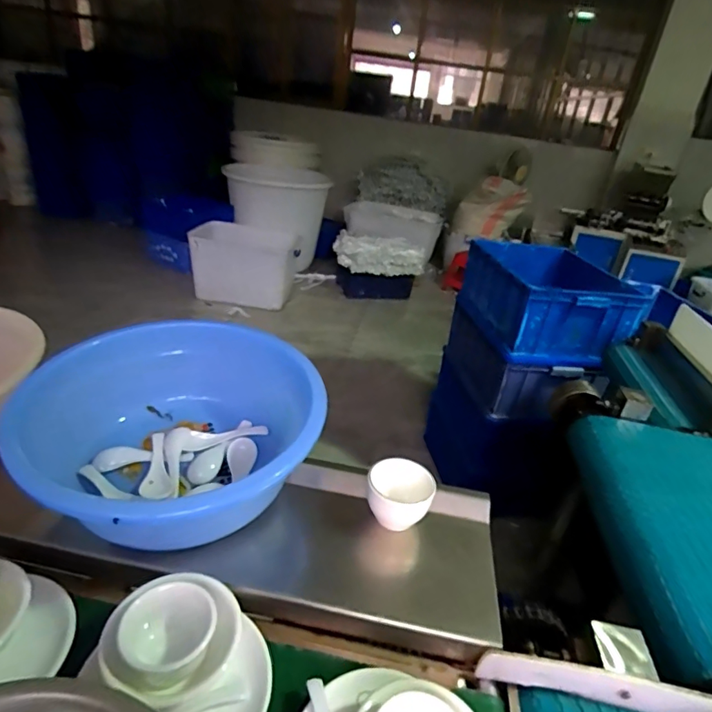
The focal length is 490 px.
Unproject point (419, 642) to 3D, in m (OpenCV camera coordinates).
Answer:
(0.063, 0.283, 0.480)

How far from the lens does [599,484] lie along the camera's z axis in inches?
31.27

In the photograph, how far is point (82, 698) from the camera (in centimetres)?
30.4

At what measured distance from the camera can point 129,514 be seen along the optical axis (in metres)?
0.41

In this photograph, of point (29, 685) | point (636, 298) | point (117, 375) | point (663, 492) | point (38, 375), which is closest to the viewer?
point (29, 685)

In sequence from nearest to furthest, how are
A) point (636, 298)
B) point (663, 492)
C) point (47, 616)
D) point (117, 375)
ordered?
1. point (47, 616)
2. point (117, 375)
3. point (663, 492)
4. point (636, 298)

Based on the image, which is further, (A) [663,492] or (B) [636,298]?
(B) [636,298]

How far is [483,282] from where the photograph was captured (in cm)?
176.4

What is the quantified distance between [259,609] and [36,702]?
0.717 feet

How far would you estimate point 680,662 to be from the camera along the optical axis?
21.12 inches

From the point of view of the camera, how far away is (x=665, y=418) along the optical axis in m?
1.02

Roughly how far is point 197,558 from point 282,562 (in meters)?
0.09

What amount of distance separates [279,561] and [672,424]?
89.3cm

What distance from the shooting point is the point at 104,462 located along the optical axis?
1.911ft

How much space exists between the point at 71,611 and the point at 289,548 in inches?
8.37

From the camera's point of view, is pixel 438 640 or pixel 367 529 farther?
pixel 367 529

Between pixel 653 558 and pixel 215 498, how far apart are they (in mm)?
576

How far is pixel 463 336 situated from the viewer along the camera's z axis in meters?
1.92

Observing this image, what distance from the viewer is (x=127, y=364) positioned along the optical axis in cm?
64.7

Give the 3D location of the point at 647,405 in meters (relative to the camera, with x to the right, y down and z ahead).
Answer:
(0.551, 0.093, 0.920)

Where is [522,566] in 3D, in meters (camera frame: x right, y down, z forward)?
(0.507, 0.642, 1.486)

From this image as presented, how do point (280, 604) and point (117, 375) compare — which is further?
point (117, 375)

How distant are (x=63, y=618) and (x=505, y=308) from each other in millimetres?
1442
